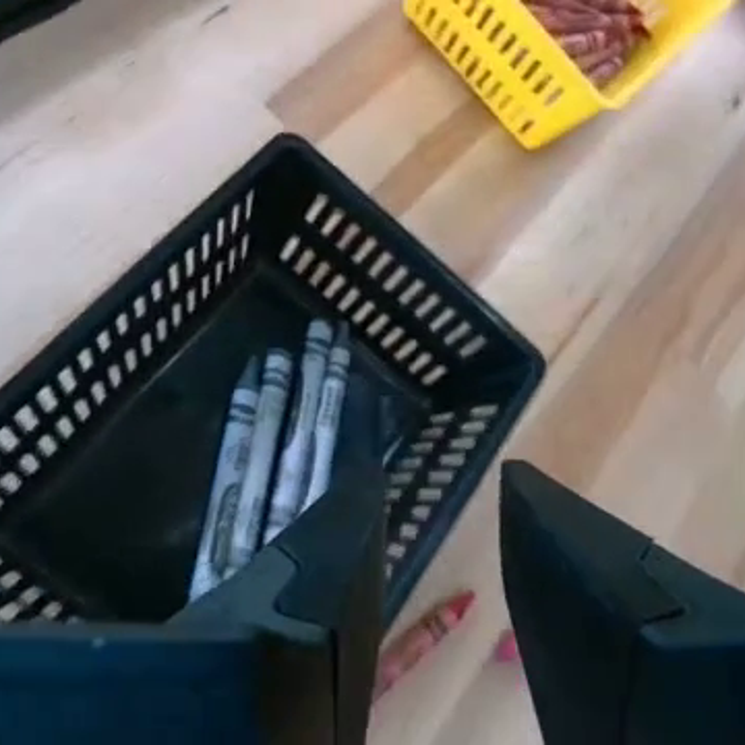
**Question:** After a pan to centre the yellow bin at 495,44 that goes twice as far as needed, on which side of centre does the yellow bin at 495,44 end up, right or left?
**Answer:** left

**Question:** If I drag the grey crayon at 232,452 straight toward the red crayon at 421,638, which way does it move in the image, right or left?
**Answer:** right

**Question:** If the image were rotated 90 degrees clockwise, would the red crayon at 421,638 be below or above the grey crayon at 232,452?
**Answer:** below

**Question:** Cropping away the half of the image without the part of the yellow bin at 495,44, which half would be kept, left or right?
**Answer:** right

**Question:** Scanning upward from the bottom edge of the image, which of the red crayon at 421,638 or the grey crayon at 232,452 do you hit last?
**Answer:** the grey crayon

